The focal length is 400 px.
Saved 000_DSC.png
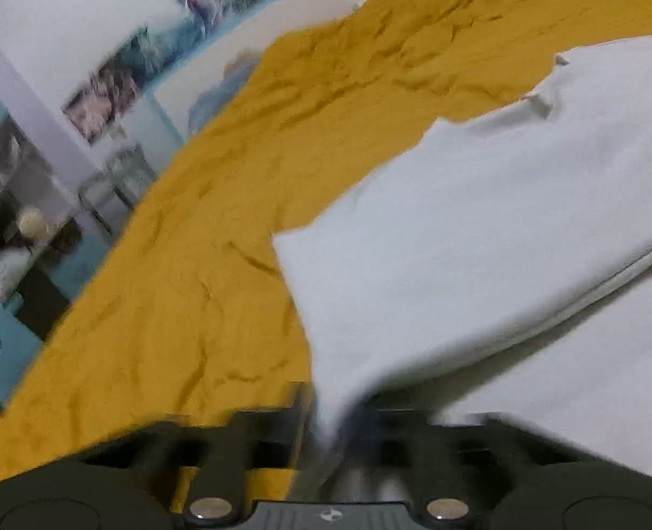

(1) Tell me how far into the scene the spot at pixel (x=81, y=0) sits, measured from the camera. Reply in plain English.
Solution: The camera sees the spot at pixel (x=81, y=0) at a depth of 5.0ft.
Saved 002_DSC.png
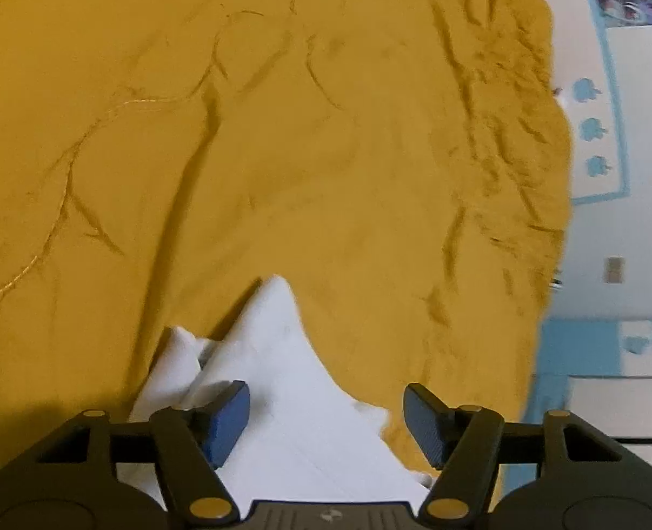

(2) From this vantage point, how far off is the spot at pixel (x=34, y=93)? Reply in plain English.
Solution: Seen from the camera, the spot at pixel (x=34, y=93) lies at a depth of 0.3ft.
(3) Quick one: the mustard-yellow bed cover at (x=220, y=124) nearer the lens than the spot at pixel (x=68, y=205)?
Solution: No.
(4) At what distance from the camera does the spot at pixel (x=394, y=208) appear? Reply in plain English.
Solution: The depth at the spot at pixel (x=394, y=208) is 1.2ft.
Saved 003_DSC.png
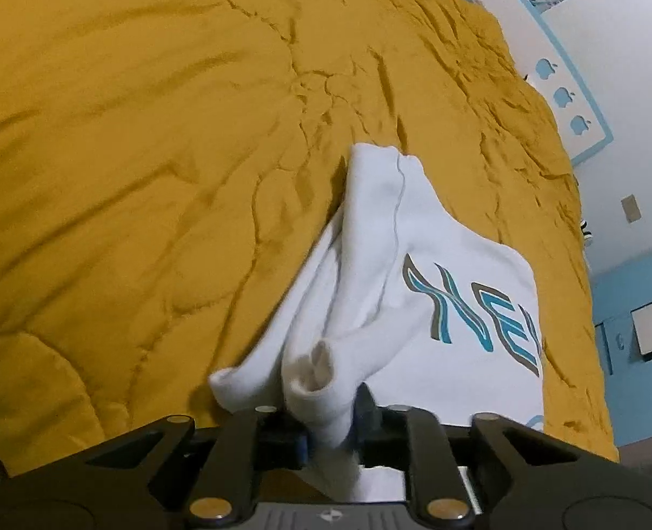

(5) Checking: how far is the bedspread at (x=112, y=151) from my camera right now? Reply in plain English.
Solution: The image puts the bedspread at (x=112, y=151) at a depth of 0.5ft.
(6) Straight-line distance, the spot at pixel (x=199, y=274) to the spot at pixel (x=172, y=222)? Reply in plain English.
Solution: The straight-line distance between the spot at pixel (x=199, y=274) and the spot at pixel (x=172, y=222) is 0.1ft.
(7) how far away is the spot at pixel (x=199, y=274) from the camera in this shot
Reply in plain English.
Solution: Along the camera's viewing axis, the spot at pixel (x=199, y=274) is 0.6ft out.
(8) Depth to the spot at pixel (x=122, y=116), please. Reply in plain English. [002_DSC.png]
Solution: Relative to the camera, the spot at pixel (x=122, y=116) sits at a depth of 0.5ft.
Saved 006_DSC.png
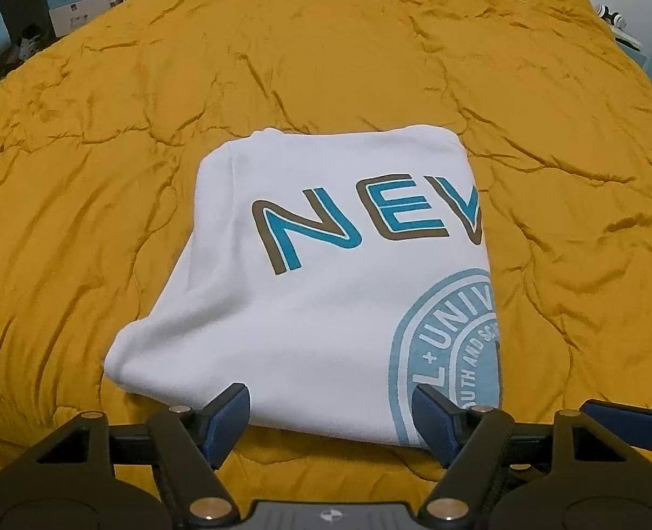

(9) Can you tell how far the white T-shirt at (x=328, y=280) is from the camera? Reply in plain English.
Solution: Seen from the camera, the white T-shirt at (x=328, y=280) lies at a depth of 0.9ft.
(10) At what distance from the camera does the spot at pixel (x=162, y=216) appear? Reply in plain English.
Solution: From the viewpoint of this photo, the spot at pixel (x=162, y=216) is 1.2ft away.
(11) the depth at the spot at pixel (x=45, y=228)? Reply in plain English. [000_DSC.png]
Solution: The spot at pixel (x=45, y=228) sits 5.8ft from the camera.
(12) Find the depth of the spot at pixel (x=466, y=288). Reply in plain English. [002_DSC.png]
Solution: Along the camera's viewing axis, the spot at pixel (x=466, y=288) is 1.7ft out.
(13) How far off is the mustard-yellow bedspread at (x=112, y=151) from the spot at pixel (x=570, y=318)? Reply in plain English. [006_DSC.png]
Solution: The direct distance between the spot at pixel (x=570, y=318) and the mustard-yellow bedspread at (x=112, y=151) works out to 1.6ft.
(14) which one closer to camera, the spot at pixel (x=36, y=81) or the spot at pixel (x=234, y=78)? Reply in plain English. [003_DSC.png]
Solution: For the spot at pixel (x=36, y=81) versus the spot at pixel (x=234, y=78), closer to the camera is the spot at pixel (x=36, y=81).
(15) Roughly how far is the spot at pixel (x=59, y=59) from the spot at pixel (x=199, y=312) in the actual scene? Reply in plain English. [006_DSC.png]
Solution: In the real scene, the spot at pixel (x=59, y=59) and the spot at pixel (x=199, y=312) are separated by 2.6ft, point to point.
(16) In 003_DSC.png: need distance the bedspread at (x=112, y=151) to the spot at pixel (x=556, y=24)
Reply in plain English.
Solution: Between the bedspread at (x=112, y=151) and the spot at pixel (x=556, y=24), the distance is 7.2ft.
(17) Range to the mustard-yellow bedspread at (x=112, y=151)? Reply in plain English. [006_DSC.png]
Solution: The mustard-yellow bedspread at (x=112, y=151) appears at a camera distance of 1.4ft.
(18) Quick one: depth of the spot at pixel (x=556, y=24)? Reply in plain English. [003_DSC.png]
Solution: The distance from the camera to the spot at pixel (x=556, y=24) comes out to 5.0ft.
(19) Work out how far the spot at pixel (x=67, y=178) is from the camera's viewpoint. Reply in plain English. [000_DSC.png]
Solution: The depth at the spot at pixel (x=67, y=178) is 6.0ft.
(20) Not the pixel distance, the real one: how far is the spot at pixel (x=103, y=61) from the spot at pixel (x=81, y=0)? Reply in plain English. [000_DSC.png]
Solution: Between the spot at pixel (x=103, y=61) and the spot at pixel (x=81, y=0), the distance is 1.3ft.
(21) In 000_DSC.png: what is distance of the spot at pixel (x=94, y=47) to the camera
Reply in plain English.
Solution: The depth at the spot at pixel (x=94, y=47) is 5.5ft.
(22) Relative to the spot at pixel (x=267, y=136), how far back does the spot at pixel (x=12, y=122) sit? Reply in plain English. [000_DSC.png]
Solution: Along the optical axis, the spot at pixel (x=12, y=122) is offset behind the spot at pixel (x=267, y=136) by 1.9ft.
